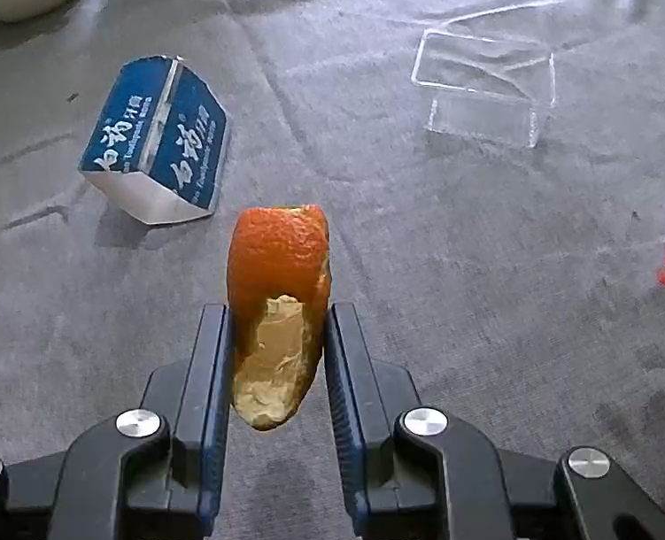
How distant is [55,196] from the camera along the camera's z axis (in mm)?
314

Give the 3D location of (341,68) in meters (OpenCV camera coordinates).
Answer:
(0.008, -0.138, 0.357)

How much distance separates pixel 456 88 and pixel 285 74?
118mm

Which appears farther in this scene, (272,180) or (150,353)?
(272,180)

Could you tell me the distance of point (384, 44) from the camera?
367 millimetres

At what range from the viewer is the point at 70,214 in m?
0.31

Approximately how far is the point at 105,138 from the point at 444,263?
189 millimetres

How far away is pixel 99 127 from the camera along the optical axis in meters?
0.27

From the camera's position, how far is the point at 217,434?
85mm

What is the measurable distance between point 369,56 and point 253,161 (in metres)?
0.12

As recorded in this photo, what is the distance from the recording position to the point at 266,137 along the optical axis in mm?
327

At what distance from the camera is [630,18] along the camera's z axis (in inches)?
14.47

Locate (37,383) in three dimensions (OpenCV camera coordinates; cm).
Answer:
(-14.8, 6.4, 24.7)

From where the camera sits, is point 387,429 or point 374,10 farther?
point 374,10

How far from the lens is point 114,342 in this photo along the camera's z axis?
259mm

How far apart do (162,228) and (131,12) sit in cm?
26.0

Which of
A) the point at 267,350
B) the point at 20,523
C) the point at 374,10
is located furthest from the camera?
the point at 374,10

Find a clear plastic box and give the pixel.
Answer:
(486,92)
